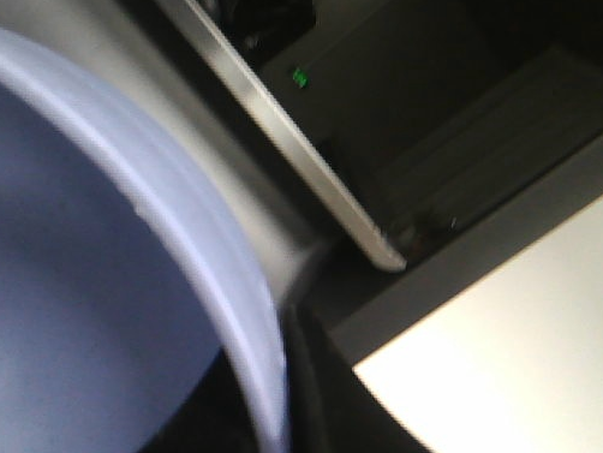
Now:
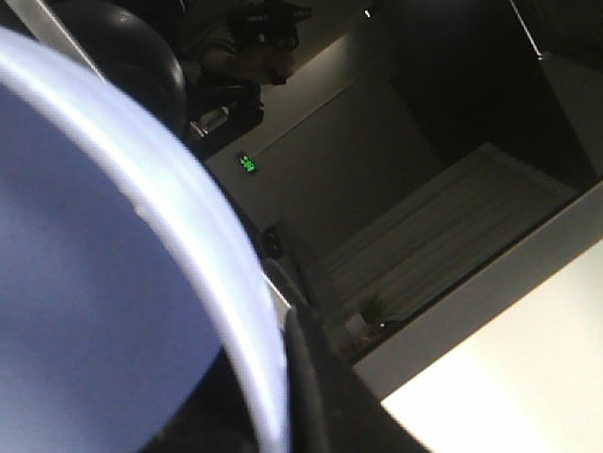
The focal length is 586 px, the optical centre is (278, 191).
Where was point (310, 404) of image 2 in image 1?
on the gripper
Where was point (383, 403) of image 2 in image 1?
[452, 299]
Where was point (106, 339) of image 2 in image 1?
hidden
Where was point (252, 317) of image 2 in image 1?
on the gripper
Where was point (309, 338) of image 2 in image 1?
on the gripper
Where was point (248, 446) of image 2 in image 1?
on the gripper
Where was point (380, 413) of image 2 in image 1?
on the gripper
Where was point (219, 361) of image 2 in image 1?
on the gripper
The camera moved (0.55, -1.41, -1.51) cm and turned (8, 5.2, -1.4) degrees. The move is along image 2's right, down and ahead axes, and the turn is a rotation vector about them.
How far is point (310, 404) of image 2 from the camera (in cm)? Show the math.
Same point in image 1: it moves with the camera, so can't triangulate
Estimated depth ≈ 8.0 cm
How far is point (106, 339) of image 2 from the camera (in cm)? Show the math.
Same point in image 1: hidden, so can't triangulate
Estimated depth ≈ 15.4 cm
